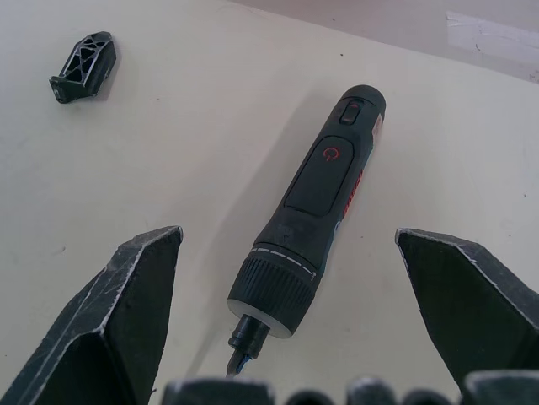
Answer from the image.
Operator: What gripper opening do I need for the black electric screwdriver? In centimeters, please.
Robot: 3 cm, roughly.
